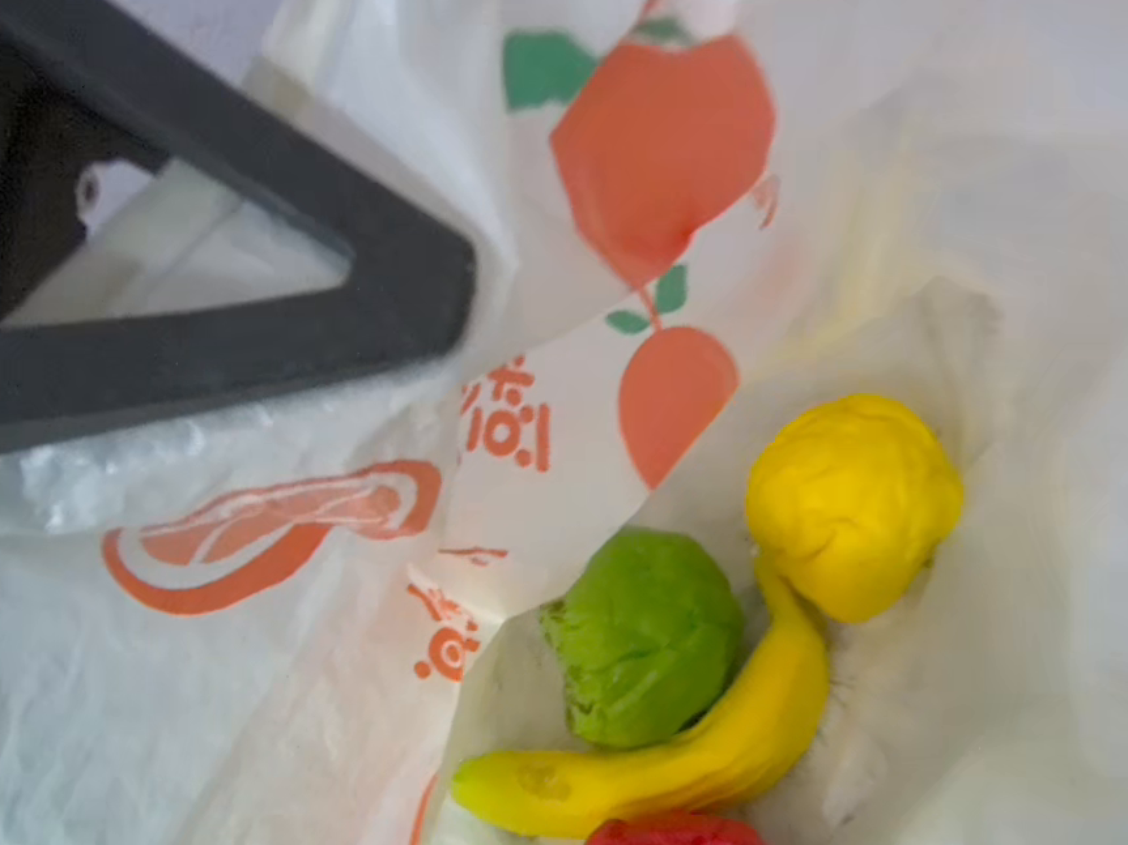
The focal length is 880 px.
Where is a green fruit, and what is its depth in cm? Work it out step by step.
Pixel: (643, 628)
Edges: (567, 715), (717, 565)
Apparent span = √((717 - 567)² + (715 - 565)²) = 212 px
Physical span ≈ 6.9 cm
Distance = focal length · physical span / apparent span = 880 · 6.9 / 212 = 28.6 cm
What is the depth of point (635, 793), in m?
0.297
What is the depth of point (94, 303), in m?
0.109
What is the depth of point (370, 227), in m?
0.112
